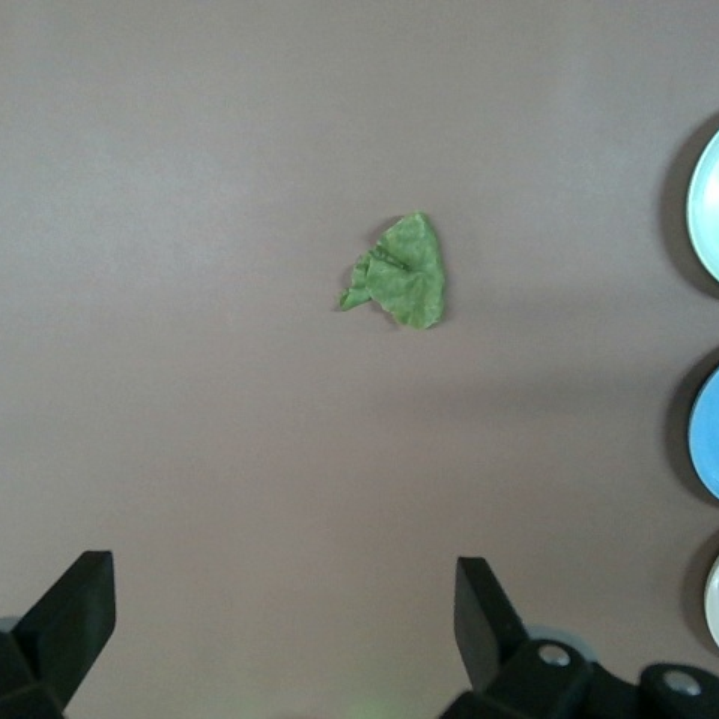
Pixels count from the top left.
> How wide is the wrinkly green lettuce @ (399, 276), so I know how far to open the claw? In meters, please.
0.083
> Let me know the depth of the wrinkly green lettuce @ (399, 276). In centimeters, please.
57.4
